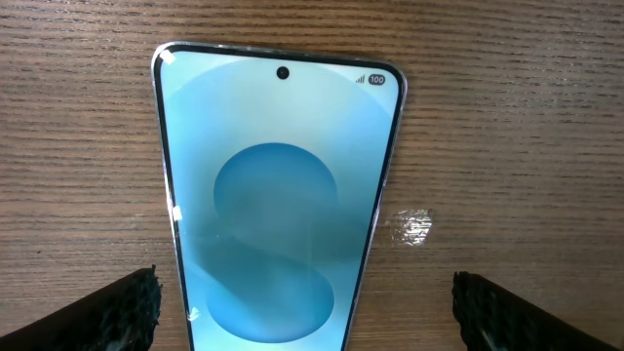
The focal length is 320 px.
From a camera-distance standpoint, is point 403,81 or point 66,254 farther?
point 66,254

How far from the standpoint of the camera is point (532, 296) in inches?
5.97

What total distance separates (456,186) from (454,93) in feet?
0.119

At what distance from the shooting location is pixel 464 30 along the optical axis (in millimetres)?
95

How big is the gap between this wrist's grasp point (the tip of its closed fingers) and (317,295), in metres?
0.038

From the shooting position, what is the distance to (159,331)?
0.145 m

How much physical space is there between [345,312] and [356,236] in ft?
0.137

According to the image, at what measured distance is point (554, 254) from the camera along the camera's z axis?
0.140 m

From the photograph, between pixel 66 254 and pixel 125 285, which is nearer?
pixel 125 285

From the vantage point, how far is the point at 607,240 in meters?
0.138

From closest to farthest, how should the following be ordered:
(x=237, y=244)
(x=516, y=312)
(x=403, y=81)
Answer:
(x=516, y=312), (x=403, y=81), (x=237, y=244)

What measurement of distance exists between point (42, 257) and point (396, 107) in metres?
0.144

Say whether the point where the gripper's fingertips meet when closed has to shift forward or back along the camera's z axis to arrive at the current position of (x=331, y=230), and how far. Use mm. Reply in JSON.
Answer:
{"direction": "forward", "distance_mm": 19}

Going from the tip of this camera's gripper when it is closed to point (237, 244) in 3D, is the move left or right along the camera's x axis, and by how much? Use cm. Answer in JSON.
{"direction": "left", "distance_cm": 2.6}

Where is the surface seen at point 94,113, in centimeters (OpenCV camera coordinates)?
(-6.9, -2.0, 9.9)

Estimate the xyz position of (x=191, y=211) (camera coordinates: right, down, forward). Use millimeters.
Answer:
(-41, 12, 107)

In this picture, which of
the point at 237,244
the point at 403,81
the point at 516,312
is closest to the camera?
the point at 516,312

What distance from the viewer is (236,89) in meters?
0.090

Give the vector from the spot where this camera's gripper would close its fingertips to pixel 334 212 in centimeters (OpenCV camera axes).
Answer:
(0.9, -2.1, 1.6)

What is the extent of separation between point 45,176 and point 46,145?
1.2 cm

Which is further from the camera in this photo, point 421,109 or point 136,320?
point 421,109

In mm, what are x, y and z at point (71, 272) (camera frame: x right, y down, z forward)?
(-98, 39, 126)

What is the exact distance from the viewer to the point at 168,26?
0.090m

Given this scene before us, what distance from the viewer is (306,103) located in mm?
93

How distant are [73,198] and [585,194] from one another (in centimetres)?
19.6

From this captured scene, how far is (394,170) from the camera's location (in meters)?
0.115

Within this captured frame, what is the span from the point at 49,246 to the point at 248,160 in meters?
0.089
